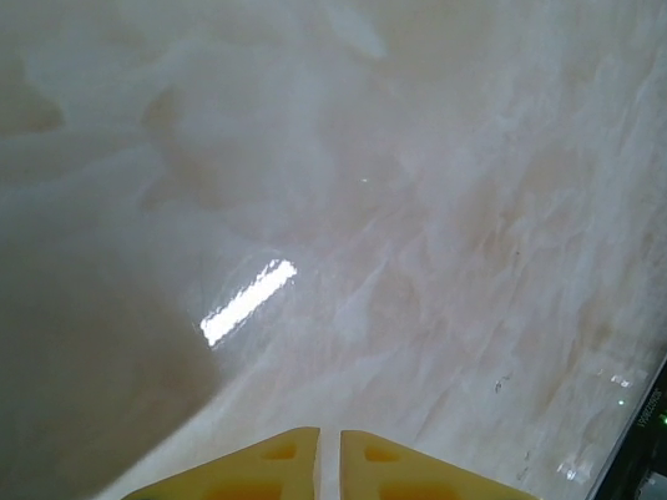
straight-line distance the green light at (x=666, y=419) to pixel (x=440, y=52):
42.6 centimeters.
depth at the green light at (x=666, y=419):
40.7 centimeters.
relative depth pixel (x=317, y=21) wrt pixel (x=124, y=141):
2.1 centimeters.
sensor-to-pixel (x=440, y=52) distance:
12.6 centimeters.
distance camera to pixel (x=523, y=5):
14.7 centimeters.
